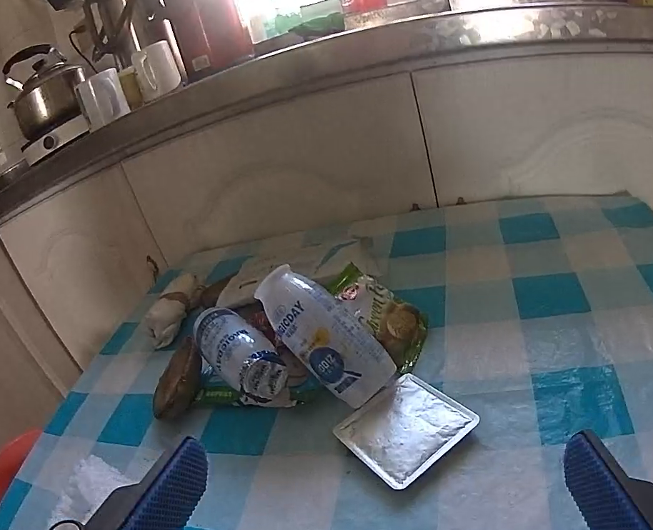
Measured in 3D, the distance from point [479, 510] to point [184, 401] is 21.4 centimetres.
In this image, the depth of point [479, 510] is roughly 18.1 centimetres.
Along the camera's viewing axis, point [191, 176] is 55.0 centimetres out.
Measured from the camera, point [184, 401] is 29.9 centimetres away.
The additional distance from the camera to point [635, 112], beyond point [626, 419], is 17.8 centimetres.
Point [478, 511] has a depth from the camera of 18.0 centimetres.
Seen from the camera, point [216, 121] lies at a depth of 50.2 centimetres.
